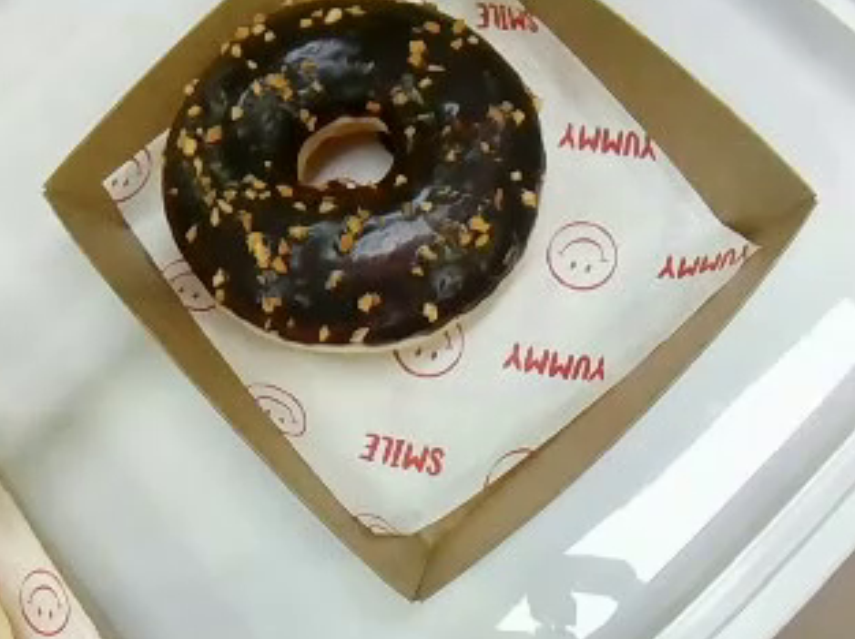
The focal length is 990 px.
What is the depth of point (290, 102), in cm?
23.1
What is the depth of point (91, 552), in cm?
25.9
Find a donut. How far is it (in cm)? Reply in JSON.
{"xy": [342, 263], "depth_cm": 21.7}
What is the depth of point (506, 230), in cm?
21.8
